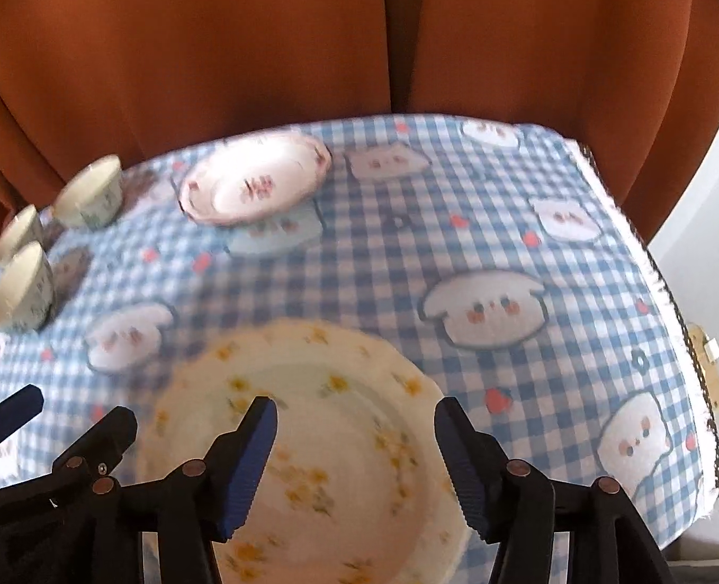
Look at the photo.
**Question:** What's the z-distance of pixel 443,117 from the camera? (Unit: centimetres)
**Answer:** That's 42.0 cm.

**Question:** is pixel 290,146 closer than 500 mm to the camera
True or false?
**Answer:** True

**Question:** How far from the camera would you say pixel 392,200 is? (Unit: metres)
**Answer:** Roughly 0.341 m from the viewpoint.

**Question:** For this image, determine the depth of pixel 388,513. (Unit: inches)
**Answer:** Maybe 6.5 in.

